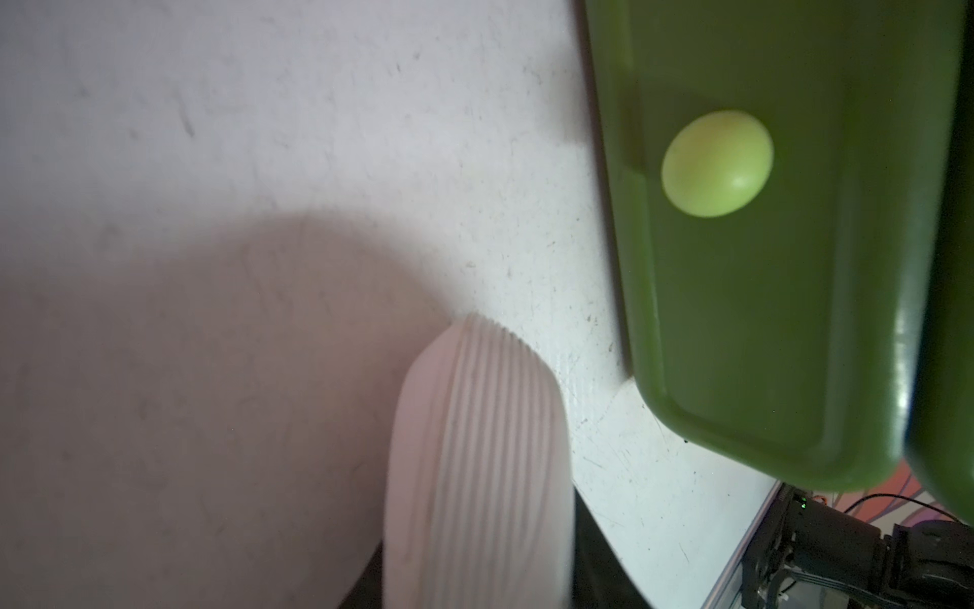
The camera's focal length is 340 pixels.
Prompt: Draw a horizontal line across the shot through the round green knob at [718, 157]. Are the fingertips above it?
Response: no

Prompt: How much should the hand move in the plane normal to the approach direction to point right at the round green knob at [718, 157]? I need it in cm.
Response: 5.5cm right, 8.0cm up

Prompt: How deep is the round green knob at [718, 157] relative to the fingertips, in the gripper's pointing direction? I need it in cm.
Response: roughly 2.5cm

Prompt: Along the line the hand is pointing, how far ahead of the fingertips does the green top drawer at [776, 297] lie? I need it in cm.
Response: roughly 2.2cm

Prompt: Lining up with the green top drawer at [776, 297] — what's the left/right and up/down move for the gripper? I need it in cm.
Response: 8.0cm right, 4.6cm up

